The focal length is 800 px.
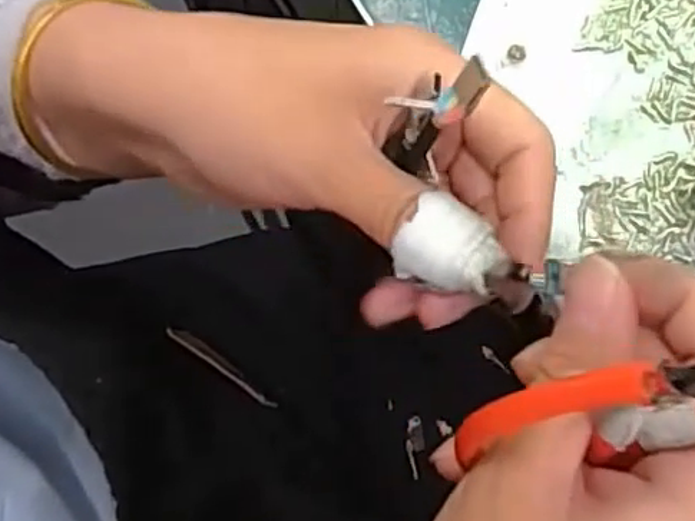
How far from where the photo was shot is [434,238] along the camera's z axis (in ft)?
0.655

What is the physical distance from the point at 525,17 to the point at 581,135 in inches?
1.91

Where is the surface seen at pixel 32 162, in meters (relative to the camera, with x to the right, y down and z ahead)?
(-0.093, -0.031, 0.269)

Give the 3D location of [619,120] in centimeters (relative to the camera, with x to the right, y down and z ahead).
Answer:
(8.8, -4.5, 24.7)

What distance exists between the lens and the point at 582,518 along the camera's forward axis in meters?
0.157

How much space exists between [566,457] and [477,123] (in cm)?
8.7

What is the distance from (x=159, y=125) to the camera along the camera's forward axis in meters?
0.211

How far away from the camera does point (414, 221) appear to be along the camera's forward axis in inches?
7.96

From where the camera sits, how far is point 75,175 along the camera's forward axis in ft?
0.897

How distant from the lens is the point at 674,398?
5.31 inches

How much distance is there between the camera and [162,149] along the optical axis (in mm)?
221

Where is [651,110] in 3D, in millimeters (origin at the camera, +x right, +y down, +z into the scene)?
(98, -49, 245)

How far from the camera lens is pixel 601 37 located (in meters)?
0.255

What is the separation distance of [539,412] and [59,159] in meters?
0.178

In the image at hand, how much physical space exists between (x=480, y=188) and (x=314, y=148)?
0.049 meters

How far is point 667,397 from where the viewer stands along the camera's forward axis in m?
0.135
